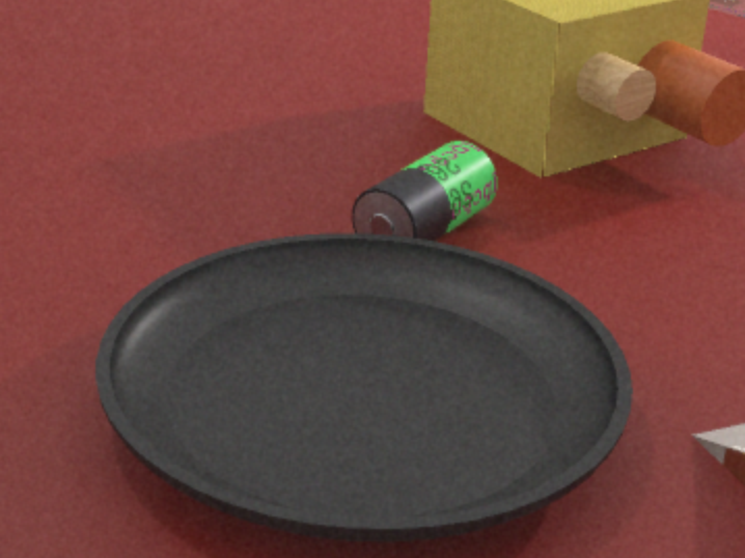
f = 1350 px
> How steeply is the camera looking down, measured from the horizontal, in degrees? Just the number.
29
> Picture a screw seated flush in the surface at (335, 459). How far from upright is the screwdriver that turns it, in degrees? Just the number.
0
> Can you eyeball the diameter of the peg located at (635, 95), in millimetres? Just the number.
19
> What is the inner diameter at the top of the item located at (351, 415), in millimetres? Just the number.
135
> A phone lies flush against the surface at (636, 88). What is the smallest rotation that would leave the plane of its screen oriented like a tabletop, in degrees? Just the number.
89
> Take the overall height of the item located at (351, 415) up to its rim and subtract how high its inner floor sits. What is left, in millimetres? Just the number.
12
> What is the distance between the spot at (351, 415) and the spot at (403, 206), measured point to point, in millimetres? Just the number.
93
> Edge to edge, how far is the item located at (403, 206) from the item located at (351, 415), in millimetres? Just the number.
6
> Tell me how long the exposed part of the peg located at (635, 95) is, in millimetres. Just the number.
20
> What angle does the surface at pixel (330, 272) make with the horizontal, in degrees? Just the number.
29
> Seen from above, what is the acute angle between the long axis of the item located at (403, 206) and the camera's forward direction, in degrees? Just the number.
34
